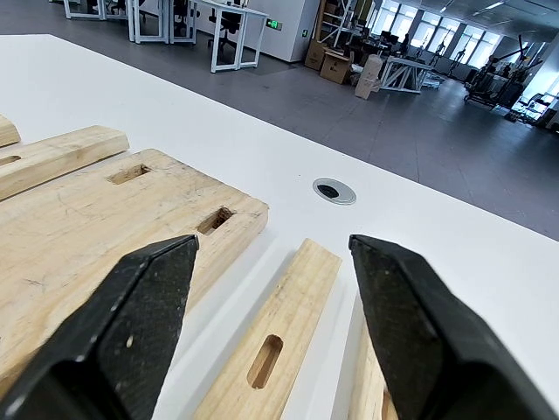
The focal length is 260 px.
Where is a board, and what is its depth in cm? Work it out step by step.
Pixel: (253, 385)
Edge pixels: (250, 327), (302, 360)
Size in the image = √((302 - 250)² + (360 - 327)²) = 62 px
Real size ≈ 3.4 cm
Depth = focal length · real size / size in the image = 260 · 3.4 / 62 = 14.3 cm
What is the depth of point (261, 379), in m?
0.137
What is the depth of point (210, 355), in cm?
15.6
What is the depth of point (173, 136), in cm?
34.4
